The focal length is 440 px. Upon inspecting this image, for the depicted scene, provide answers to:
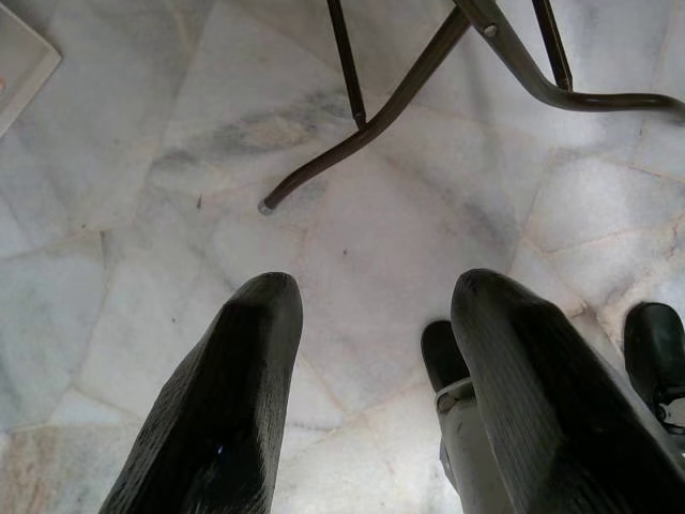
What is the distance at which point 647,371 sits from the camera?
0.586m

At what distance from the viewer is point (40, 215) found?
83.6cm

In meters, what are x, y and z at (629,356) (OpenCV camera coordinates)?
(0.398, 0.138, 0.608)

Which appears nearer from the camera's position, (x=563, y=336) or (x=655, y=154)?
(x=563, y=336)

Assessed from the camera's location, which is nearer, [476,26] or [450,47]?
[476,26]

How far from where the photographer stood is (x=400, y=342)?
67.3 cm

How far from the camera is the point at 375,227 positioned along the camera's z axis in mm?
699

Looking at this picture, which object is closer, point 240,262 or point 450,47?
point 450,47

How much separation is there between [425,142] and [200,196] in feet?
1.293

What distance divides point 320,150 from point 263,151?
10.0cm

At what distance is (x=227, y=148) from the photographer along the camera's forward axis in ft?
2.496

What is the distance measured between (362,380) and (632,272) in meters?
0.424

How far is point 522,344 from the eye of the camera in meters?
0.068

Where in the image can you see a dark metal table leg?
[396,102]

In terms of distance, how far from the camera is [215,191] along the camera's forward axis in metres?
0.757

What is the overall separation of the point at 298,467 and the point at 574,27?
2.654ft

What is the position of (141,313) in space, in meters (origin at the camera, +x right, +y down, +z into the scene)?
(-0.360, 0.098, 0.767)

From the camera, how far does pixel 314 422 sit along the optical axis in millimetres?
686
